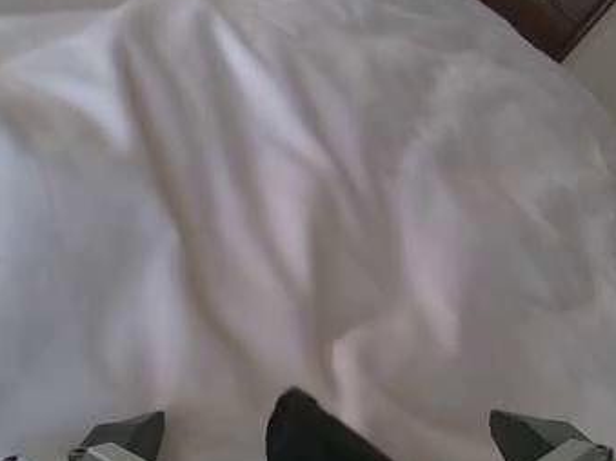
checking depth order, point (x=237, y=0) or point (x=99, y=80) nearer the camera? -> point (x=99, y=80)
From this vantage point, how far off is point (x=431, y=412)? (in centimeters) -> 27.9 centimeters
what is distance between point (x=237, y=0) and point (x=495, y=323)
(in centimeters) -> 37.0 centimeters
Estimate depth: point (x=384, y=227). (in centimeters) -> 36.9 centimeters
